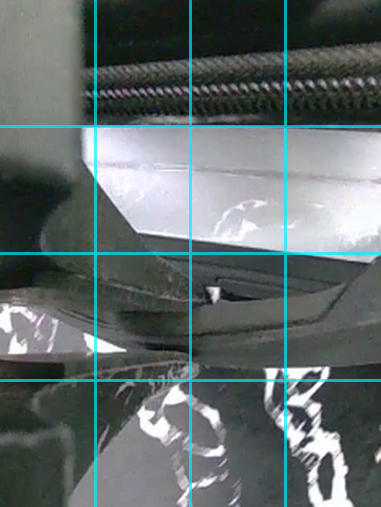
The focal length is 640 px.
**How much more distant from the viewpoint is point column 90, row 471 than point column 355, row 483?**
2 inches

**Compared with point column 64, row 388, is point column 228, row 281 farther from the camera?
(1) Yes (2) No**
1

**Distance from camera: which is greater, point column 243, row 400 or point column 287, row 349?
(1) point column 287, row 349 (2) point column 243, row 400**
2

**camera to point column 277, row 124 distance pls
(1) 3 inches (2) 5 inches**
2

